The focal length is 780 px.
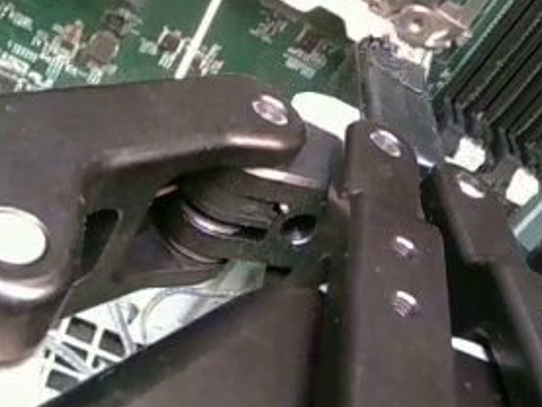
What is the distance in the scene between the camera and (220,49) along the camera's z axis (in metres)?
0.227

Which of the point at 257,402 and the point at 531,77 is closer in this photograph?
the point at 257,402

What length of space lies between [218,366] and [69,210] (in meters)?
0.022

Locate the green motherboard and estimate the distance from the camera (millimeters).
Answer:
[180,30], 224 millimeters

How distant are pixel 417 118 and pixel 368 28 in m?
0.071

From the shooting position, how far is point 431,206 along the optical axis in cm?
12.4

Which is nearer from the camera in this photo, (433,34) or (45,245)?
(45,245)

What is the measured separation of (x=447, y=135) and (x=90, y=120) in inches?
5.62

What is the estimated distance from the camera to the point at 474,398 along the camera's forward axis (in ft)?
0.295

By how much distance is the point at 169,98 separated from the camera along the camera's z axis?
4.18 inches

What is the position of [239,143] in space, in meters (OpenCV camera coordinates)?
(-0.004, -0.008, 0.106)

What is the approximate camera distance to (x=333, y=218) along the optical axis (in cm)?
10.5

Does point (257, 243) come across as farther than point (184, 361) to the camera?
Yes

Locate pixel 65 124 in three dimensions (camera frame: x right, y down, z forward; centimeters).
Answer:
(-2.4, -0.9, 9.1)

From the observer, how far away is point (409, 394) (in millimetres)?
73

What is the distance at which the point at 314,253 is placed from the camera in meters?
0.109

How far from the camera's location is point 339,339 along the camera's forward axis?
0.256 ft
